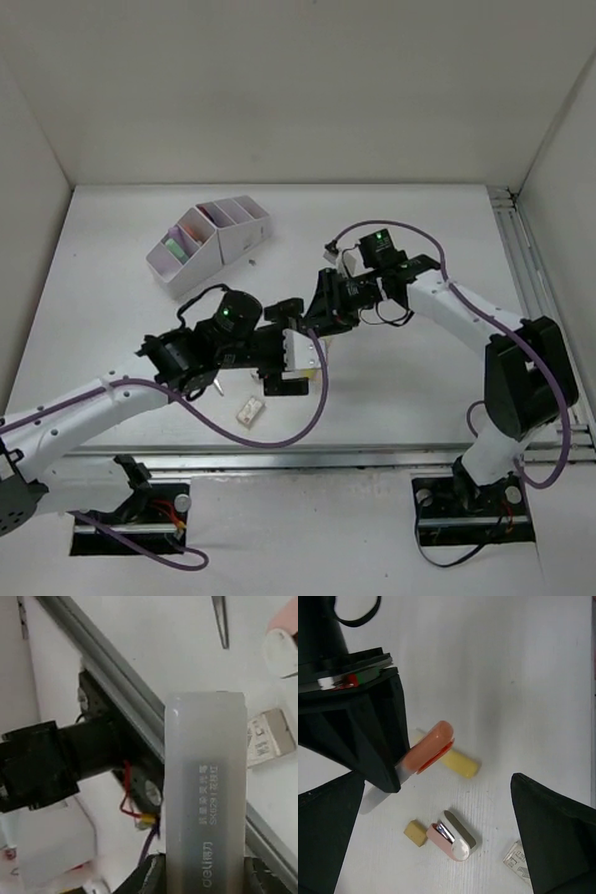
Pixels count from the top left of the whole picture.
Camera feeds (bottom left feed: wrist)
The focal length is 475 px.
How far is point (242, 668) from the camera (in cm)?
32.4
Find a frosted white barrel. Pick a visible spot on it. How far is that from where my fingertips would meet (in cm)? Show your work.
Where the fingertips would meet: at (205, 862), depth: about 14.9 cm
Frosted white barrel: at (206, 811), depth: about 13.2 cm
Ahead = object depth - fingertip depth = 13.2 - 14.9 = -1.7 cm
Right of the fingertips: about 0.0 cm
Down from the fingertips: about -1.6 cm
Total distance = sqrt(ahead^2 + right^2 + down^2) = sqrt((-1.7)^2 + 0.0^2 + (-1.6)^2) = 2.3 cm
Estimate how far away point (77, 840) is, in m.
0.782
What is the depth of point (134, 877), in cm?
11.7
